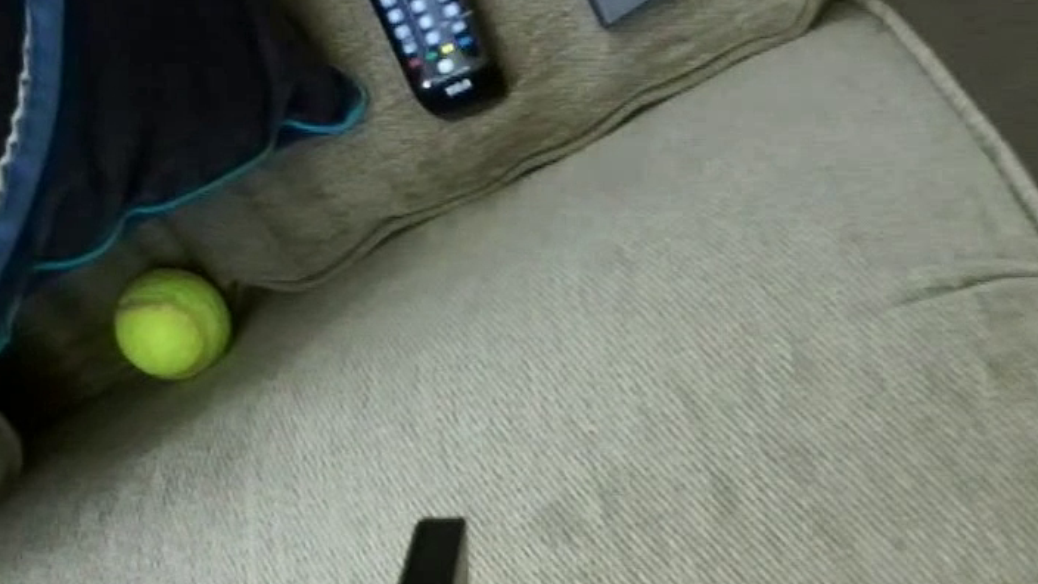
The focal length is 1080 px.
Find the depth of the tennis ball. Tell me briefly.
The camera is 621 millimetres from the tennis ball.
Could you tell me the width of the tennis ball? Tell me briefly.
About 67 millimetres, judging by the image.
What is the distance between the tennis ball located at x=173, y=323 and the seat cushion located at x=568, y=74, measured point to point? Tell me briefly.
approx 264 millimetres
